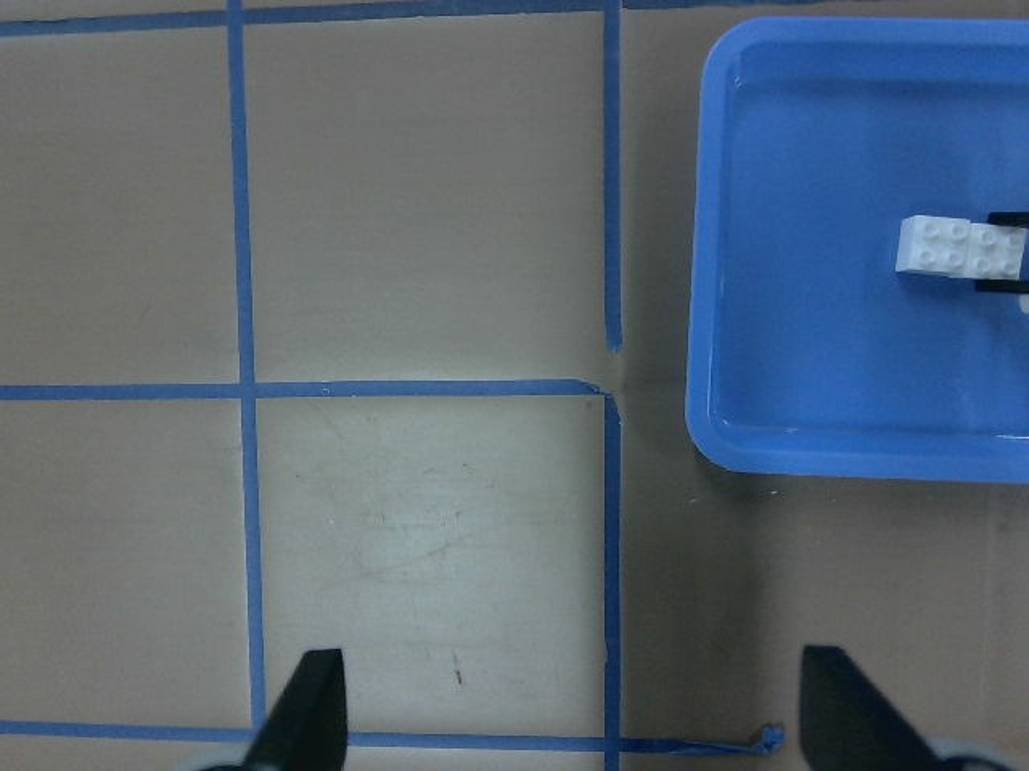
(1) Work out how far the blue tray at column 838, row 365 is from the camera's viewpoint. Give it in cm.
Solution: 47.0 cm
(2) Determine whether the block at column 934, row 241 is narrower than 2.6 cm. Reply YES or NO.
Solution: NO
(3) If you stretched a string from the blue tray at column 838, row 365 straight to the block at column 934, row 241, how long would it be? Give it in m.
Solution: 0.090 m
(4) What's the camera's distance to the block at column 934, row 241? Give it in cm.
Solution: 44.1 cm
